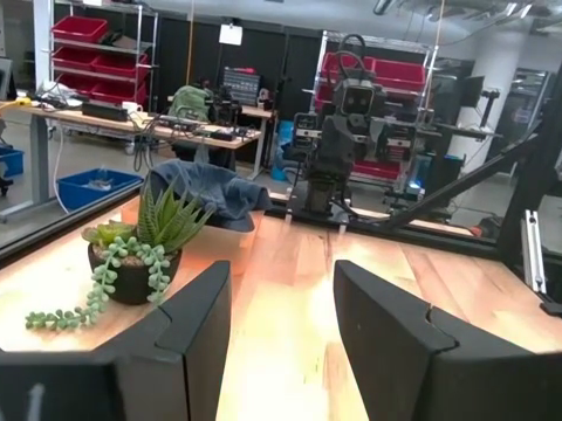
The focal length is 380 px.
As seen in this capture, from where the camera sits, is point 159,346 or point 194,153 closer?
point 159,346

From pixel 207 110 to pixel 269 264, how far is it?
2373 mm

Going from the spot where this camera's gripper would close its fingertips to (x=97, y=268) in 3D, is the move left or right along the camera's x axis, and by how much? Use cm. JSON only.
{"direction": "left", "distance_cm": 18.5}

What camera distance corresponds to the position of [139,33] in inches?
173.65

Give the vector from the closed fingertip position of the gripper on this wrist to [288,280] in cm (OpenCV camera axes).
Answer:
(0.8, 7.7, 41.8)

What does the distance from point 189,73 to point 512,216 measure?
4378mm

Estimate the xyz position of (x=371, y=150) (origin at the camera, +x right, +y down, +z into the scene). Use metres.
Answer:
(0.127, -0.085, 0.548)

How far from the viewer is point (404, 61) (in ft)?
13.643

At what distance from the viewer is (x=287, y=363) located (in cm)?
36.7

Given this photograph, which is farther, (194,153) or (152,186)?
(194,153)

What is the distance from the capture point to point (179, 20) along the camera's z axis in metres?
4.404

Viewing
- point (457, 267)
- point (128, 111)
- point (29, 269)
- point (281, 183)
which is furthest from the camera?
point (281, 183)

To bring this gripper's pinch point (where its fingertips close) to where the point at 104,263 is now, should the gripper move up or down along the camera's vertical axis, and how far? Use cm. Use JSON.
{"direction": "down", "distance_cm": 3.4}

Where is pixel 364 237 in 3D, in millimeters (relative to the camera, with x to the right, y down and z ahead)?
(159, 53, 744)

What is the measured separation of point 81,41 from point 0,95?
8.519ft

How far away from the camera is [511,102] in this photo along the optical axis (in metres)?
4.051

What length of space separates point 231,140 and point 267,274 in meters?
1.602

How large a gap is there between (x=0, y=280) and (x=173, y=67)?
460.0 cm

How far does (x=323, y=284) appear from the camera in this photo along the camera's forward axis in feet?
1.743

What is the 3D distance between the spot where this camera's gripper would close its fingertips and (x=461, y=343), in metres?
0.055

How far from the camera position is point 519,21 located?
13.642 feet

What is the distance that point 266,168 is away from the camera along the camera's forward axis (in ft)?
14.105

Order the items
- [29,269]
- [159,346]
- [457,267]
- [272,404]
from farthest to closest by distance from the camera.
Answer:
1. [457,267]
2. [29,269]
3. [272,404]
4. [159,346]

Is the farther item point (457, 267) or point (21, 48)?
point (21, 48)

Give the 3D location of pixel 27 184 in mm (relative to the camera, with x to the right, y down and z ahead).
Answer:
(-2293, -239, 3233)

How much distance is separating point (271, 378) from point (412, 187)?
358.6cm

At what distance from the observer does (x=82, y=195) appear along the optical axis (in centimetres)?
276.1
